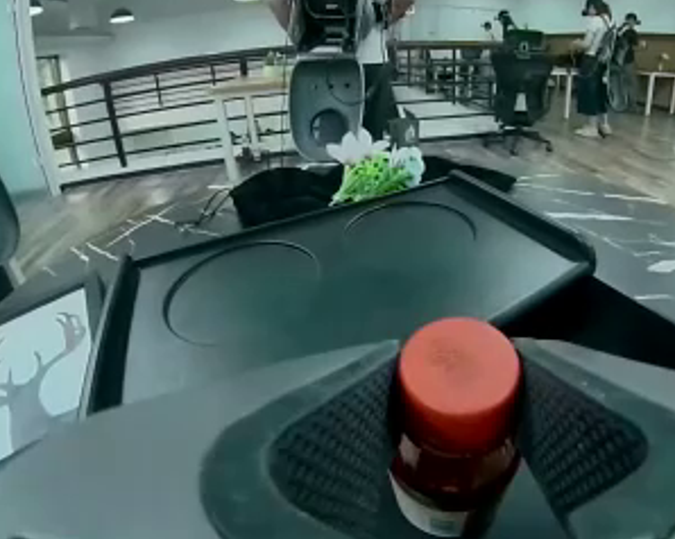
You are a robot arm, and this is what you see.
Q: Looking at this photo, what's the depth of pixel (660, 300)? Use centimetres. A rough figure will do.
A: I'd say 19 centimetres.
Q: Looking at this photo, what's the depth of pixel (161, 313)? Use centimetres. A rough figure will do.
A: I'd say 18 centimetres.
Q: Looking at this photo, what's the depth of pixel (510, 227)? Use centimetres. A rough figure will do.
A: I'd say 19 centimetres.
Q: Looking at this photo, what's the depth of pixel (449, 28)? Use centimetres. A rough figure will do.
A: I'd say 375 centimetres.
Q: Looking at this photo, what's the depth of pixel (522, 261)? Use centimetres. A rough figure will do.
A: I'd say 16 centimetres.
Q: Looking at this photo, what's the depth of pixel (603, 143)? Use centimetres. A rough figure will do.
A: I'd say 247 centimetres.
